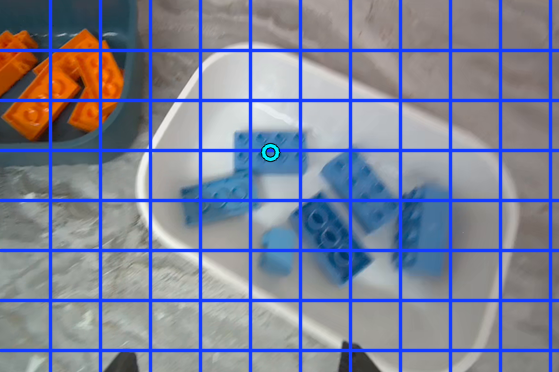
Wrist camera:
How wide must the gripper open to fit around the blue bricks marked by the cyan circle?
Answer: The real width of the blue bricks marked by the cyan circle is roughly 3.5 cm.
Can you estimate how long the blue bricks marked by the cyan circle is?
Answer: The physical length of the blue bricks marked by the cyan circle comes to roughly 6.2 cm.
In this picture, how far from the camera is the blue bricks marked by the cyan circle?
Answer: Measured from the camera, the blue bricks marked by the cyan circle is 27.4 cm away.
